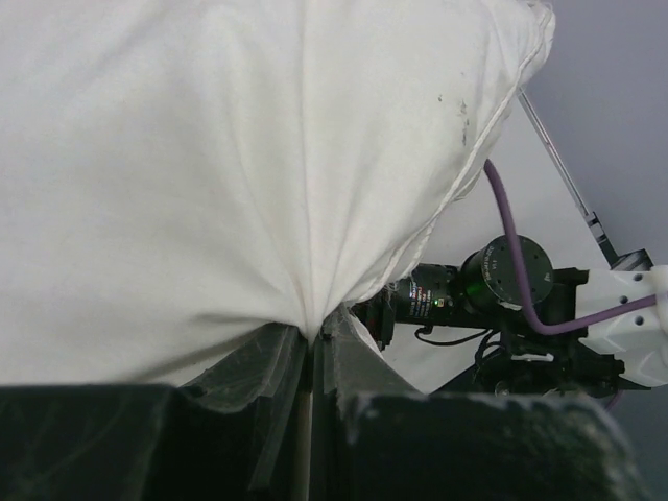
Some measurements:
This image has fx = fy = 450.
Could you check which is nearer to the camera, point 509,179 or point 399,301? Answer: point 399,301
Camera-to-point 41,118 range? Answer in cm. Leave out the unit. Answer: 15.0
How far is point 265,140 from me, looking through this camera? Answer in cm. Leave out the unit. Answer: 14.0
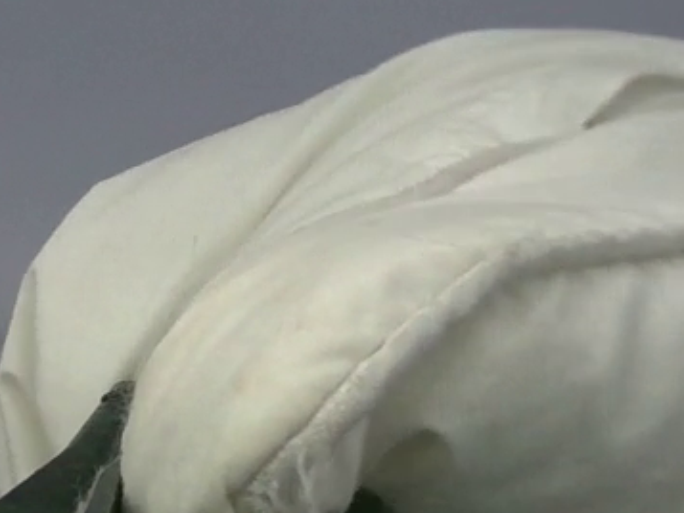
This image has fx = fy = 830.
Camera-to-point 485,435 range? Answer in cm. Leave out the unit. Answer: 10.2
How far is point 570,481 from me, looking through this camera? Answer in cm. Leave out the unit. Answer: 10.6
